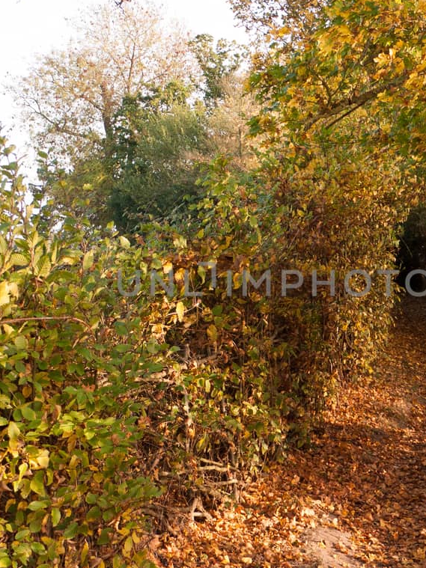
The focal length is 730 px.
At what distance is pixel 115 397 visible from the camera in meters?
4.61

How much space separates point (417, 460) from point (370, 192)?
3552mm

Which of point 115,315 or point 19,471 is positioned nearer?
point 19,471

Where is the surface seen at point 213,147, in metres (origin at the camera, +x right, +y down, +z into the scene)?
(0.04, -4.87, 25.96)

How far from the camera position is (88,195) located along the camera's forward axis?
4818 mm

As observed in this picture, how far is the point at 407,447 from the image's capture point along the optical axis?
357 inches

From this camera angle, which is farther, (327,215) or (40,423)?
(327,215)

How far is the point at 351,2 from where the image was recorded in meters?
6.00

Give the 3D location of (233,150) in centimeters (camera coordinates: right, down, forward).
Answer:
(75, -455, 2482)

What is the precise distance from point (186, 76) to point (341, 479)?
2543 centimetres

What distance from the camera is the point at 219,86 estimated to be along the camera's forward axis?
2977 centimetres

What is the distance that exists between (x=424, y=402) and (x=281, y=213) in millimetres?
5672

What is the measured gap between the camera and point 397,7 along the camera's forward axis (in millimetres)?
6035

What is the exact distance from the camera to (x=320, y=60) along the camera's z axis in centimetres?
669

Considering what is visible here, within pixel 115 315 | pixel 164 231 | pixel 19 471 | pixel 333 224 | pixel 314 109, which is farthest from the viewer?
pixel 333 224

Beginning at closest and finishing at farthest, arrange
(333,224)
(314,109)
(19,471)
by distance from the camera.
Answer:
(19,471) → (314,109) → (333,224)

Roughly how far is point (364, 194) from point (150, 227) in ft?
14.2

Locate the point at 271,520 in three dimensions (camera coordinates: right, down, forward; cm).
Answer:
(54, 213, 656)

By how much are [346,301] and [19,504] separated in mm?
6505

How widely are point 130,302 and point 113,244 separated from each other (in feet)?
1.51

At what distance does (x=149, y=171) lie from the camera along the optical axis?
2762 centimetres

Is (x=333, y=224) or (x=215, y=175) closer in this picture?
(x=215, y=175)

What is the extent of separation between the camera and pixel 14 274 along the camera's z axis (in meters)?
3.62
